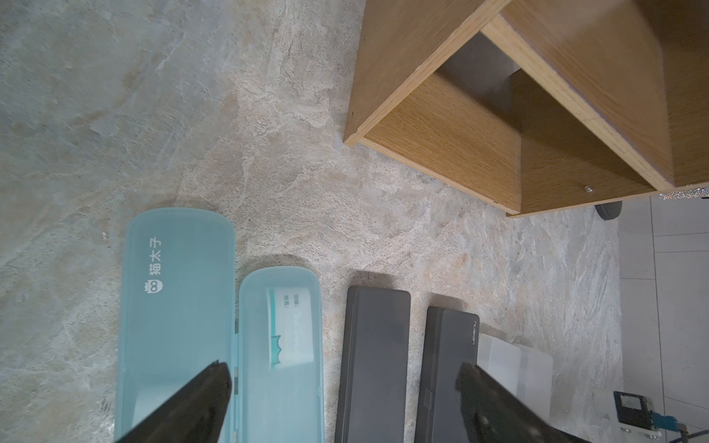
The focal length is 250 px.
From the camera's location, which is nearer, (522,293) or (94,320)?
(94,320)

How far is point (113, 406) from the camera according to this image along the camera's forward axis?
176 millimetres

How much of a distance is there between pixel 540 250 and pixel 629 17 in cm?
31.7

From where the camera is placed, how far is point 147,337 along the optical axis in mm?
175

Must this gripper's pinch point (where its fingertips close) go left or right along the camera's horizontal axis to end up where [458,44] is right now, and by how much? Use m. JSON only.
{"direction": "right", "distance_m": 0.070}

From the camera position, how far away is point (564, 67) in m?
0.164

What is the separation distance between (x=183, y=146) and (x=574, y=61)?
0.303 m

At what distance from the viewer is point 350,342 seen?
24.4 centimetres

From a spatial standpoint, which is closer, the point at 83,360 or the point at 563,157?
the point at 83,360

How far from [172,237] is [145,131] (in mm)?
88

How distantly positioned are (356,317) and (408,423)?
14.8 centimetres

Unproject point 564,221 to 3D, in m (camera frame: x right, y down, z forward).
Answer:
(0.435, -0.017, 0.492)

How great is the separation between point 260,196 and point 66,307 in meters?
0.152

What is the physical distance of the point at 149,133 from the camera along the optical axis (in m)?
0.202

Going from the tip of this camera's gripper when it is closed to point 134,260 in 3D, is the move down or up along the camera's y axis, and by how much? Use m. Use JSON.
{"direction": "up", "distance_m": 0.031}

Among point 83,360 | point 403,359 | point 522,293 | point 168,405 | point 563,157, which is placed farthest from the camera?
point 522,293

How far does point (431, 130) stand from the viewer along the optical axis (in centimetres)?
31.4

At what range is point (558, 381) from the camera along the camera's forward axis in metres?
0.433

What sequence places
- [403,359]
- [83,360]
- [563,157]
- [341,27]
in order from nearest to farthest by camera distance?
[83,360] → [403,359] → [341,27] → [563,157]

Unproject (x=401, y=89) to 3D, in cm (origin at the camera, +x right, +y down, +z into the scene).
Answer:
(4.5, -10.5, 19.7)

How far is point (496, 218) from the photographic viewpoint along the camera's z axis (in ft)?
1.290

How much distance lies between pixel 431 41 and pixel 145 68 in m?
0.226

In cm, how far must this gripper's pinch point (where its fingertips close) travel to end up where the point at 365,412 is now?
18.2

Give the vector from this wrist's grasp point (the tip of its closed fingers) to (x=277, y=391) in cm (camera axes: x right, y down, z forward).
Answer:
(-5.8, 7.8, 11.6)

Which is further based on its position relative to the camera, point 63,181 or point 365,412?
point 365,412

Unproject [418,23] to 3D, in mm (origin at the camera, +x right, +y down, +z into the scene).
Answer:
(55, -148, 189)

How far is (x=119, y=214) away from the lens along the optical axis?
0.189 m
